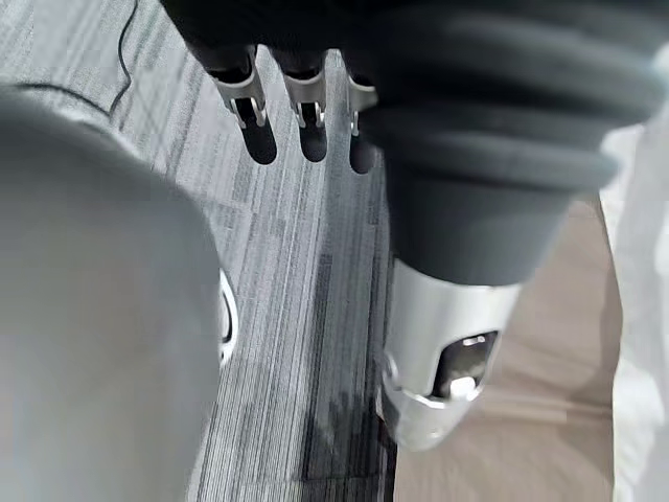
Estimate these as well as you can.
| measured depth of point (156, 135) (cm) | 63.2 |
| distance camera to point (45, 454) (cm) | 11.5 |
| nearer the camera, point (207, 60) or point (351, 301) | point (207, 60) |
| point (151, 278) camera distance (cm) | 15.8 |
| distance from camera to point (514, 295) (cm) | 6.5 |
